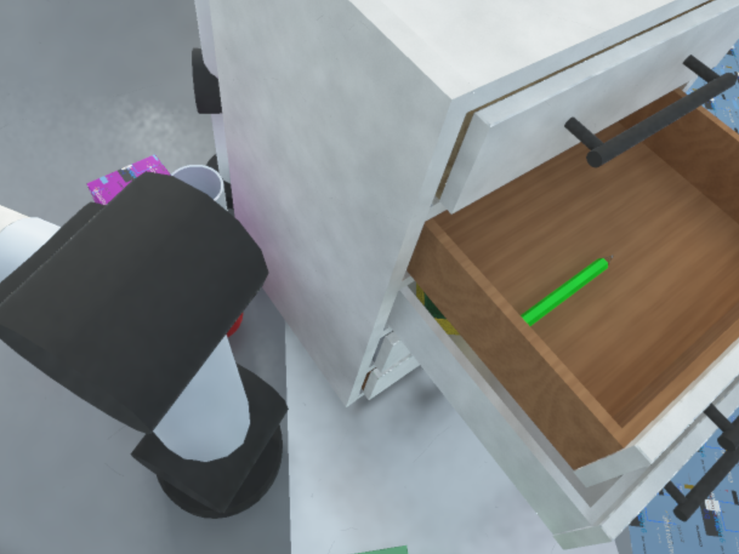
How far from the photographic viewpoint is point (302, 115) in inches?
15.28

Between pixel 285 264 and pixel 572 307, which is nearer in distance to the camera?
pixel 572 307

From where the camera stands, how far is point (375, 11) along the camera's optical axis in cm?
27.8

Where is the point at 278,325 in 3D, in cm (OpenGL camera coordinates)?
(-11.9, -6.3, -71.1)

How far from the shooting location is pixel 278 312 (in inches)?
28.37

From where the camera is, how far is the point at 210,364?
35.3cm

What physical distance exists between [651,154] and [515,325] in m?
0.30

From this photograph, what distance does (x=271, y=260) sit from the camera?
0.64 metres

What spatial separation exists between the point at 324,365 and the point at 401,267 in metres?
0.30

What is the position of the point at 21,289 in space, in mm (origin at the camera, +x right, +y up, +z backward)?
(-173, -6, -270)

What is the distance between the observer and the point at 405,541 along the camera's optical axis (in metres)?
0.61

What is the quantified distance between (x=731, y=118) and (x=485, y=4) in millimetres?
2638

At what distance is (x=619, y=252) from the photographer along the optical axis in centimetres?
46.1

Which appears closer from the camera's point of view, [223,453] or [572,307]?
[572,307]

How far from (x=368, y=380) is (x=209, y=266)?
36.2cm

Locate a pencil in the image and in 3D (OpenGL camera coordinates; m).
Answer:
(566,290), at (0.151, -0.010, -0.422)

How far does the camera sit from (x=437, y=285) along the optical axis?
39.7 cm

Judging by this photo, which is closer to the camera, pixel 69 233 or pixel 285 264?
pixel 69 233
